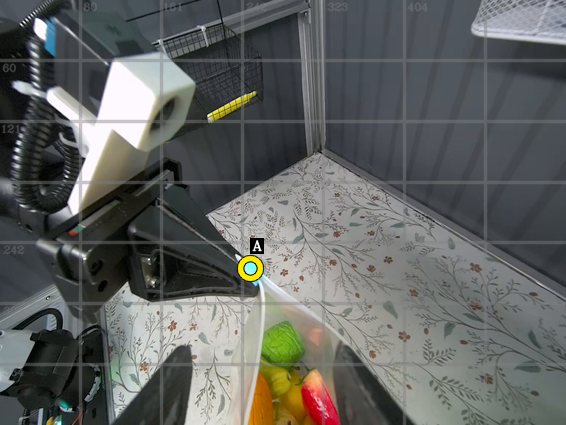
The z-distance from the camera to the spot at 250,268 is 15 cm.
